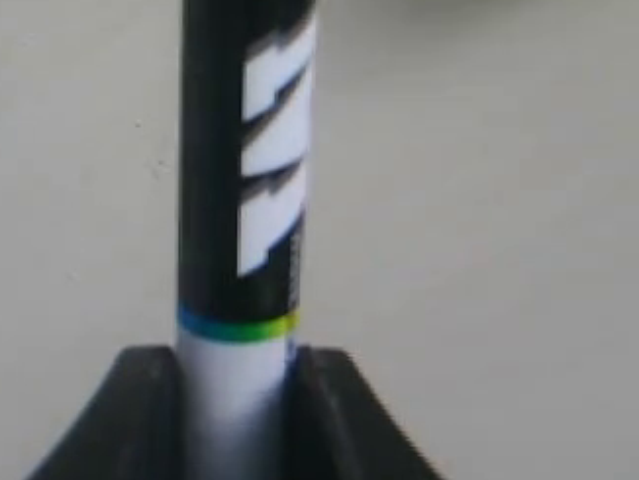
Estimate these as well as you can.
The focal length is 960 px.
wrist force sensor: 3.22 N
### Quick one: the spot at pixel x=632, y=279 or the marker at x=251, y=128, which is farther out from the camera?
The spot at pixel x=632, y=279.

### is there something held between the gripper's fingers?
yes, the fingers are closed around a slim cylindrical object.

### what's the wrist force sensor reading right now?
the wrist force sensor reads 3.22 N.

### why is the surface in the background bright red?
it isn't red, the background surface is a plain greyish color.

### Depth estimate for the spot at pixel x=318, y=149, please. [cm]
32.5 cm.

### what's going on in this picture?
a dark two-fingered gripper is holding what looks like a marker, black on top and white below with a rainbow stripe between, over a plain greyish surface.

